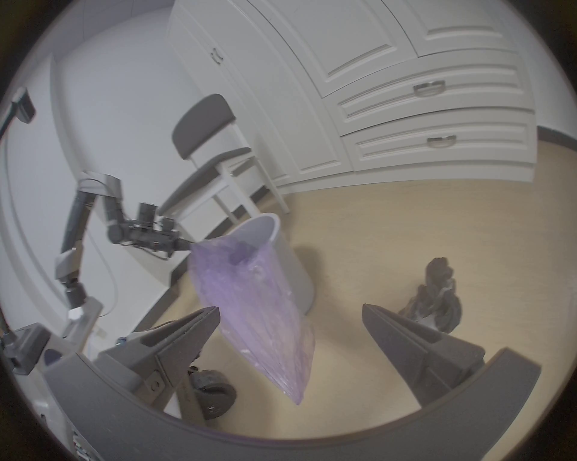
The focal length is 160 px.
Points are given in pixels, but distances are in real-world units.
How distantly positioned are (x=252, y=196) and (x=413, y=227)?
1.312 meters

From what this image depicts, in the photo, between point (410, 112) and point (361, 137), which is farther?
point (361, 137)

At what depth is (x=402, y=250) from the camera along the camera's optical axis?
36.3 cm

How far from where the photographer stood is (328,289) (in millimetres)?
410

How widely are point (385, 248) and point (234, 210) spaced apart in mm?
1238

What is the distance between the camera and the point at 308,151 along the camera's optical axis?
0.773 m

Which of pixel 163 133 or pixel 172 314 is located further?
pixel 163 133

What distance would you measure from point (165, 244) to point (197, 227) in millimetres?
946

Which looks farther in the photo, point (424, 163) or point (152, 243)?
point (424, 163)

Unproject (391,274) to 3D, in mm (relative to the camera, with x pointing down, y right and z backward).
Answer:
(108, 257, -337)

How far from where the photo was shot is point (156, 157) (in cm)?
91.1

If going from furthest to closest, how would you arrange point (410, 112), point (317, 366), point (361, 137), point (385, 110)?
point (361, 137) > point (385, 110) > point (410, 112) > point (317, 366)

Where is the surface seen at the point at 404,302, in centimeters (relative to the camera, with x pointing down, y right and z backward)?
(15.6, 25.2, -27.0)

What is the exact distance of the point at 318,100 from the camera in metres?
0.528

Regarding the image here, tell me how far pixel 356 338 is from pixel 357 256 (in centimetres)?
23.2

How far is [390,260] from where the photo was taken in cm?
36.6

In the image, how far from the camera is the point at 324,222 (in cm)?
65.9

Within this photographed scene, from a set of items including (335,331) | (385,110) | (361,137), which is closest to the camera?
(335,331)

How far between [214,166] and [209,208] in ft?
3.070

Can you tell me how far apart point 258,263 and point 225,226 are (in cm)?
119.7

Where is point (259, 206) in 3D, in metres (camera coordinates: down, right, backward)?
(-0.222, -0.256, -1.350)

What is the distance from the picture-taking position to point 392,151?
50.7 centimetres

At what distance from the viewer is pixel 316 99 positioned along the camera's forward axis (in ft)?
1.735
